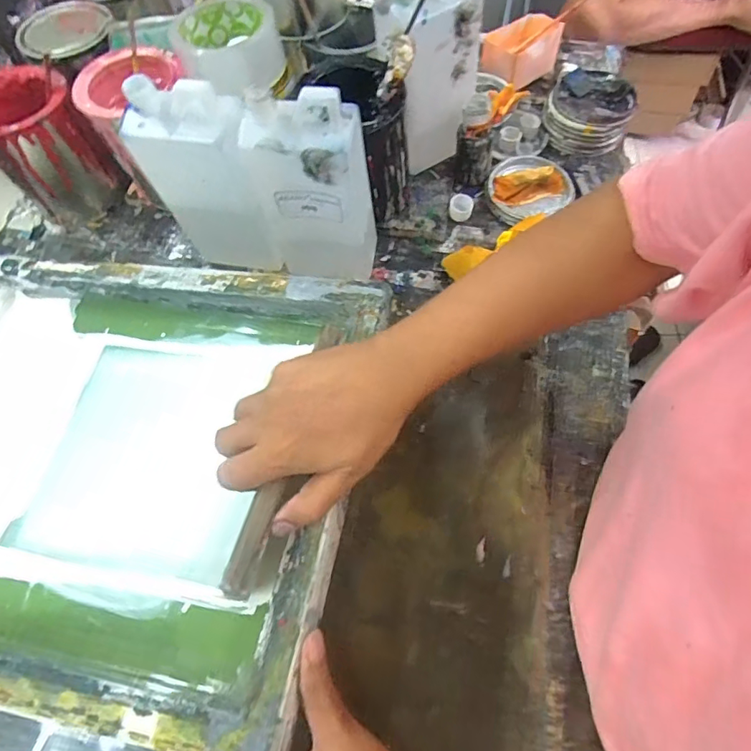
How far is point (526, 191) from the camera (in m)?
0.612
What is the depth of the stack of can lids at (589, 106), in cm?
66.1
